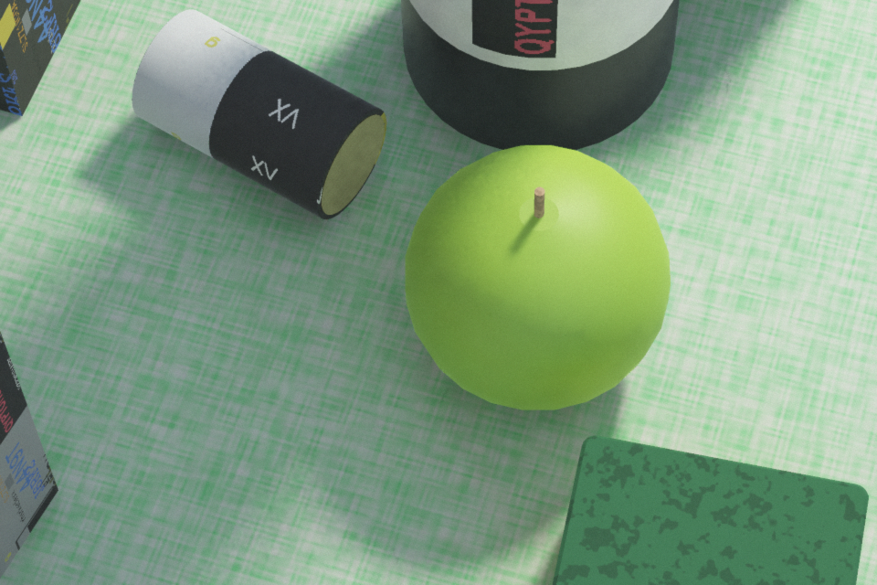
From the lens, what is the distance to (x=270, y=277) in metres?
0.652

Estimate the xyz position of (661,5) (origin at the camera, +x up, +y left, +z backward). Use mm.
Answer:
(74, -58, -637)

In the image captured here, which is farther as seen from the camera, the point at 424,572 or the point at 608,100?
the point at 608,100

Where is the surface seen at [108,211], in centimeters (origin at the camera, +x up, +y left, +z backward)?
(2.2, 8.9, -66.3)

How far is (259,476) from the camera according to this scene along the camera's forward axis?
62.3 cm

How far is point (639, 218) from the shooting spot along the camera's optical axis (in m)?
0.598

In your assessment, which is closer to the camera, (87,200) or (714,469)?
(714,469)

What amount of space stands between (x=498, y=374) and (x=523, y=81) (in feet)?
0.290

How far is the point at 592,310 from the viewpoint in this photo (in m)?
0.585

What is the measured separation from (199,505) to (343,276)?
7.5 cm

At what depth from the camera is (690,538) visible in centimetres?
57.2

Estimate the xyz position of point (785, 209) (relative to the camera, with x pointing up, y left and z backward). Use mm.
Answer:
(22, -93, -659)

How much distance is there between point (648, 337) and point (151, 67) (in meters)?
0.154

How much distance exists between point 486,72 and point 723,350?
0.312ft

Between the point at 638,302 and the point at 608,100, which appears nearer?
the point at 638,302

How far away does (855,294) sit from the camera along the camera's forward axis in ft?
2.118

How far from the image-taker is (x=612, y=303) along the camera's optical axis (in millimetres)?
587

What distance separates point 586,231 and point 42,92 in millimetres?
179

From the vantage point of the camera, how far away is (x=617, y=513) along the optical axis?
1.889ft

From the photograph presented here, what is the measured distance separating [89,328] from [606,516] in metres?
0.155

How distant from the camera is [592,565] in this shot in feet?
1.868
